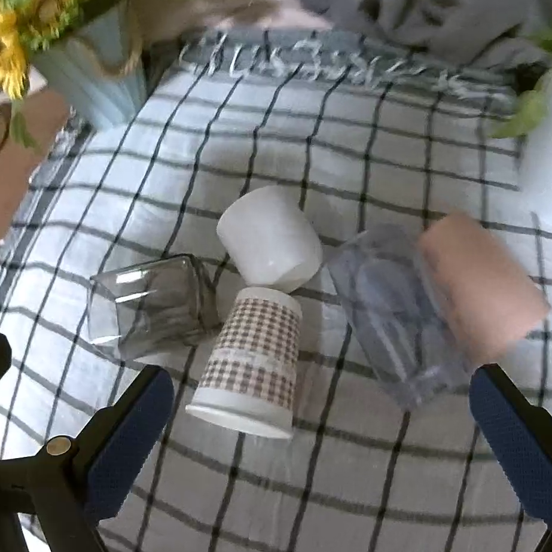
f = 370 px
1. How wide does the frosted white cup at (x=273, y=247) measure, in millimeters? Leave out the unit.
63
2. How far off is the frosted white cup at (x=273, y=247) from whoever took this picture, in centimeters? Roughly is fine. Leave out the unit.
26
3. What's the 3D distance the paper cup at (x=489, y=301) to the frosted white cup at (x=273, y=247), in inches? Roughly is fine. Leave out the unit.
6
